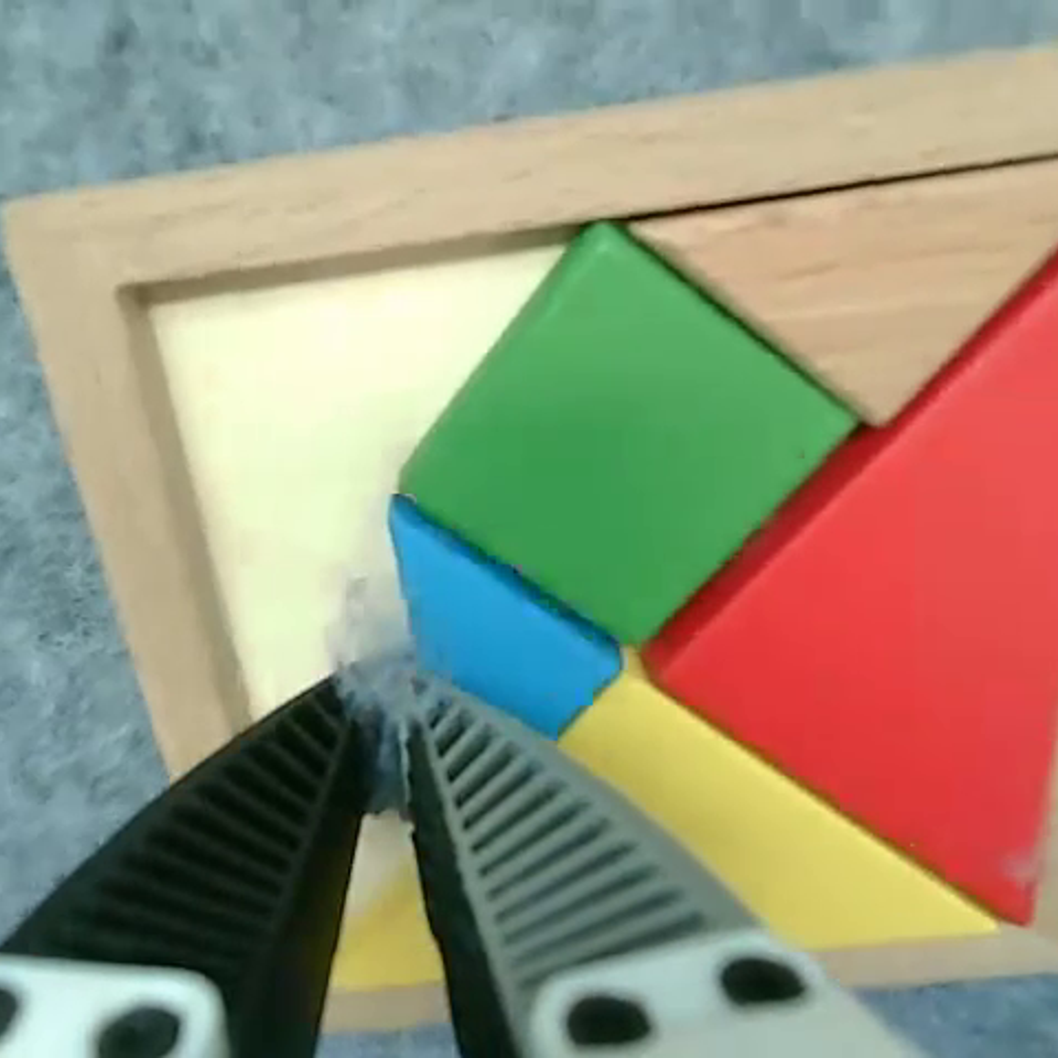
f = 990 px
The range from the camera to the square wooden tray is 11 cm.
The range from the camera to the green square block is 10 cm.
The range from the camera to the small blue triangle at pixel (488, 627) is 11 cm.
The range from the camera to the large red triangle at pixel (915, 598) is 11 cm.
The green square block measures 3 cm across.
Taking depth into account, the small blue triangle at pixel (488, 627) and the large red triangle at pixel (915, 598) are 5 cm apart.
